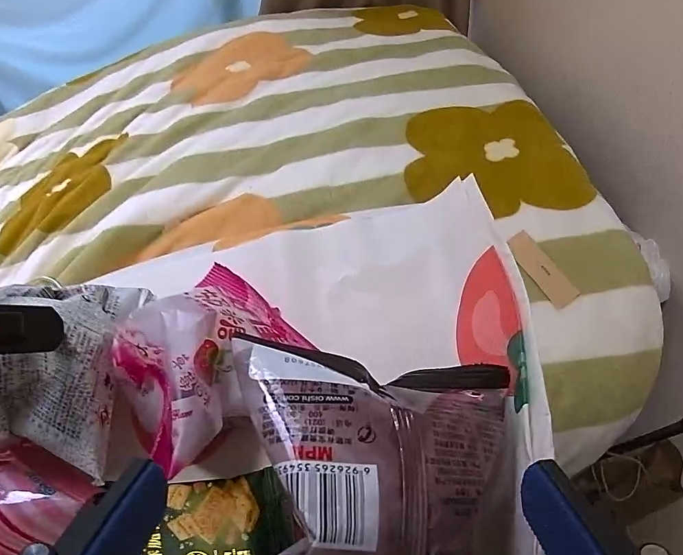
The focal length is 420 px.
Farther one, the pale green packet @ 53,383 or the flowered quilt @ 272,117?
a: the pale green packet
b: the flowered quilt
b
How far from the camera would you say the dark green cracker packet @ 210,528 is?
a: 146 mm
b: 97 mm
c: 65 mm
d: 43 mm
a
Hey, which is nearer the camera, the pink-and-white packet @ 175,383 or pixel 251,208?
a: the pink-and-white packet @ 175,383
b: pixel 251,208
a
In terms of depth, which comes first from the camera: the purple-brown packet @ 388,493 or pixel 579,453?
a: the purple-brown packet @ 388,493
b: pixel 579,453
a
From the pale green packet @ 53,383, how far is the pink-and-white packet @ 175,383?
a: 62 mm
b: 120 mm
a
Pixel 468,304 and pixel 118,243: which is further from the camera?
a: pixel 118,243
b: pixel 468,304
a
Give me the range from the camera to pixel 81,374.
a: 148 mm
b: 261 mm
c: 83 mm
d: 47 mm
a
